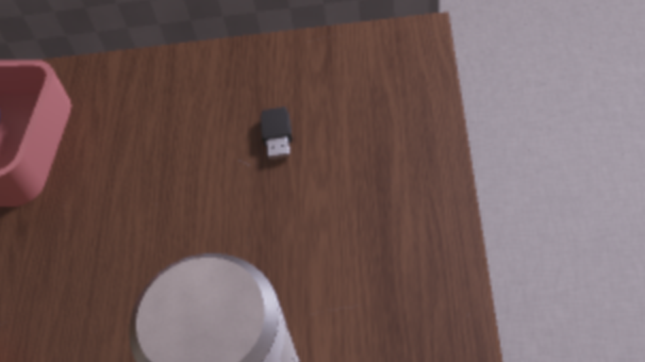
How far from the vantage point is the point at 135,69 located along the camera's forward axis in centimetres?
52.5

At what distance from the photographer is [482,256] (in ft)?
1.369

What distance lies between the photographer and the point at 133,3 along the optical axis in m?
0.701

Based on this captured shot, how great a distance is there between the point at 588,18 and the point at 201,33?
1092mm

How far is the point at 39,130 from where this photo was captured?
18.49 inches

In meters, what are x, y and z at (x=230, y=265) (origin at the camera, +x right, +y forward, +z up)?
(-0.032, 0.274, -0.030)

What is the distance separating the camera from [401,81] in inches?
19.35

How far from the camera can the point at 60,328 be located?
418 millimetres

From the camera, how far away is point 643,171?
1398 mm

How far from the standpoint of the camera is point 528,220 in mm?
1366

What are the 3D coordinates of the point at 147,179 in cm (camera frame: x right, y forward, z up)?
(-10.6, 47.0, 0.1)
